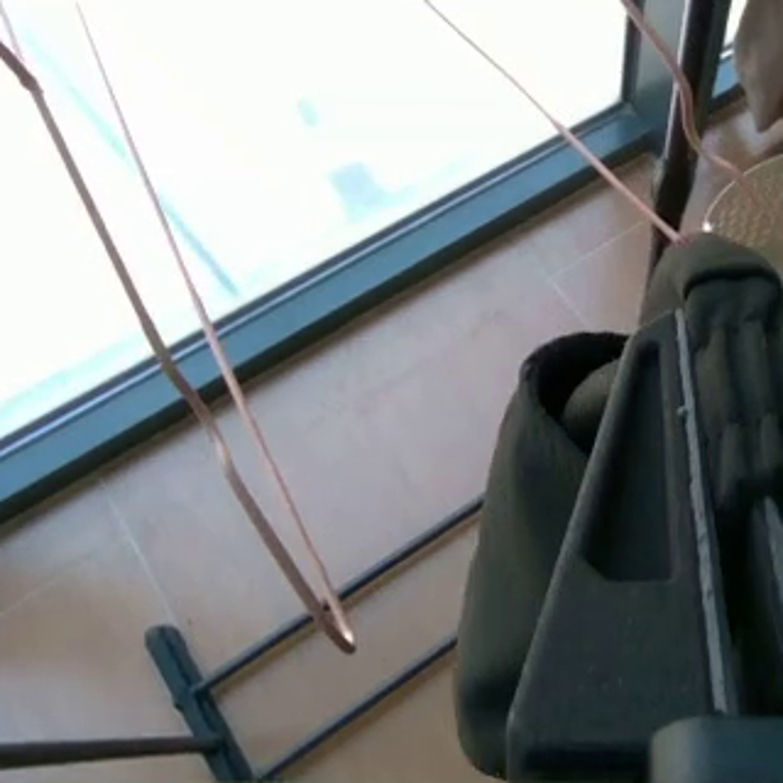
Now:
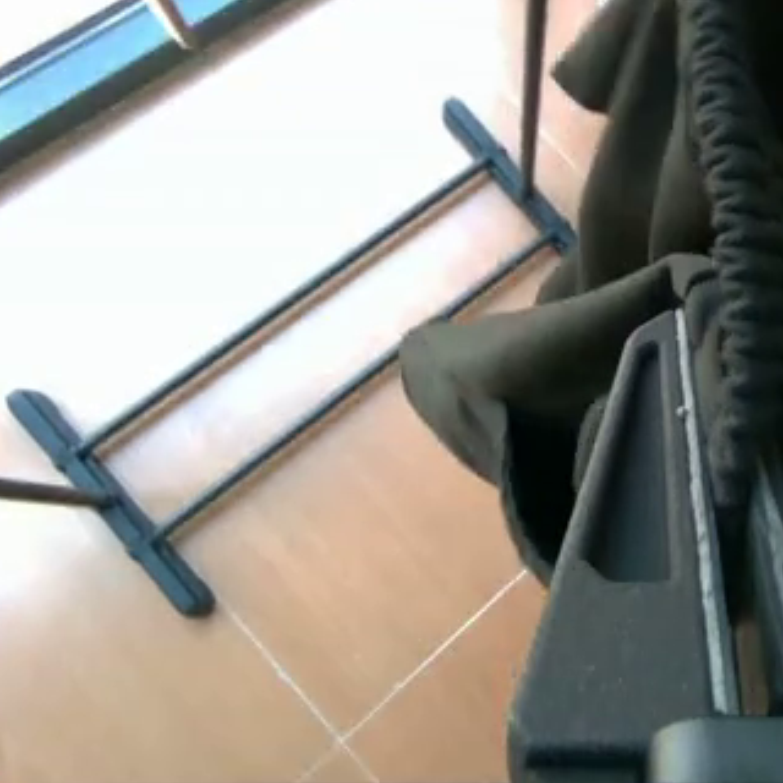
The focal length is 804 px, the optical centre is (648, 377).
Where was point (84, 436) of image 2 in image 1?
[205, 675]
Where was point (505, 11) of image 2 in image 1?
[620, 287]
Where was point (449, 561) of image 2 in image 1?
out of view
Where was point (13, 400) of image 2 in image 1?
[150, 635]
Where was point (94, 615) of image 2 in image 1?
out of view
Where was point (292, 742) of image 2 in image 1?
out of view
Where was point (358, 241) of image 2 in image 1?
[470, 498]
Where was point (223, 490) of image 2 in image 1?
[320, 740]
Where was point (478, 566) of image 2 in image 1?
out of view
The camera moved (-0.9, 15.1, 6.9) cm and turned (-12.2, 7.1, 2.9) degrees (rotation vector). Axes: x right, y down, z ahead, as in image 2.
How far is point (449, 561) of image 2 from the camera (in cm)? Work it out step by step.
Same point in image 1: out of view, so can't triangulate
Depth ~ 117.9 cm
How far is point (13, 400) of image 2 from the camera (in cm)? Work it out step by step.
Same point in image 1: (150, 635)
Lens distortion: too large to triangulate
Depth ~ 109.9 cm
